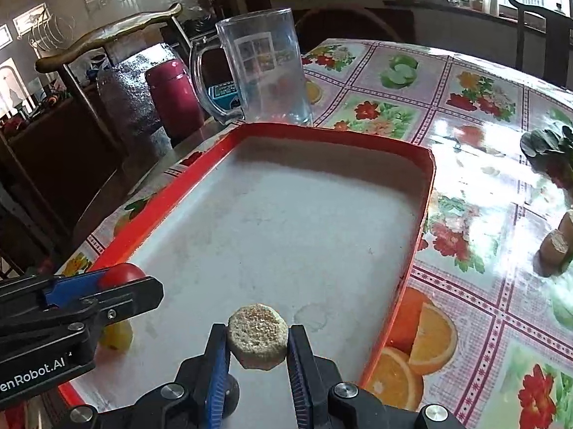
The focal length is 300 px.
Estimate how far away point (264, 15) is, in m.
0.227
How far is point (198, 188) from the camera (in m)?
0.285
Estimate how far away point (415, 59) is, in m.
0.334
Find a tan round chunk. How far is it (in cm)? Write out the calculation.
Location: (259, 335)
Edges: (257, 303), (257, 370)
Size in pixels = 370 − 303 = 67 px
Physical size ≈ 2.5 cm
Depth = focal length × physical size / size in pixels = 300 × 2.5 / 67 = 11.2 cm
